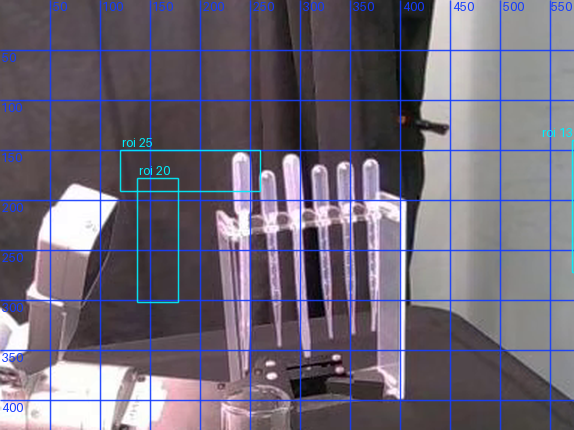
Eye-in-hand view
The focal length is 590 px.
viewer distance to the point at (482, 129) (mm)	1193
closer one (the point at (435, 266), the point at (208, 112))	point at (208, 112)
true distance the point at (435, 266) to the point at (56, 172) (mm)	900
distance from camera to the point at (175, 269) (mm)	1198
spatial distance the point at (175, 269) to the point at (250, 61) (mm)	444
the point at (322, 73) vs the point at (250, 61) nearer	point at (322, 73)
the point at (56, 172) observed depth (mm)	1124
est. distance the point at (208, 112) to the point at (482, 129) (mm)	528
